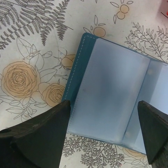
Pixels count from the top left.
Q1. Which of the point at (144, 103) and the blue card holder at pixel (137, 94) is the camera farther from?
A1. The more distant is the blue card holder at pixel (137, 94).

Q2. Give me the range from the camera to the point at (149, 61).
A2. Estimated at 151 millimetres.

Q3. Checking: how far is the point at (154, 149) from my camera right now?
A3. Maybe 95 millimetres.

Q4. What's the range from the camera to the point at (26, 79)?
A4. It's 170 millimetres away.

